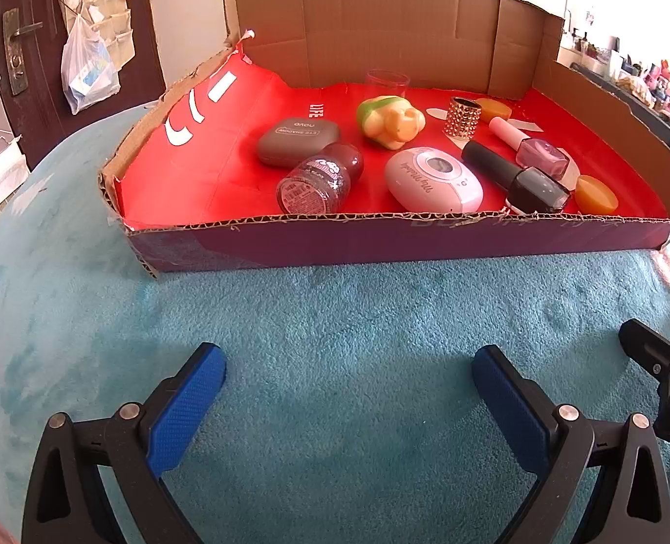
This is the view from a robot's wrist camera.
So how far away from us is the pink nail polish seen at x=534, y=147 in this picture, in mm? ~171 mm.
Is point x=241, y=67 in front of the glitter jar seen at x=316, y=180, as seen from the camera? No.
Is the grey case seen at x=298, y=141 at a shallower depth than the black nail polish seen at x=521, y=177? No.
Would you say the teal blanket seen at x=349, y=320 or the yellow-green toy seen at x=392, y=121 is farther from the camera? The yellow-green toy.
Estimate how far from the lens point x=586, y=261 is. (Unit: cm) ~13.2 cm.
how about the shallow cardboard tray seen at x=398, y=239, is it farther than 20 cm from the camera No.
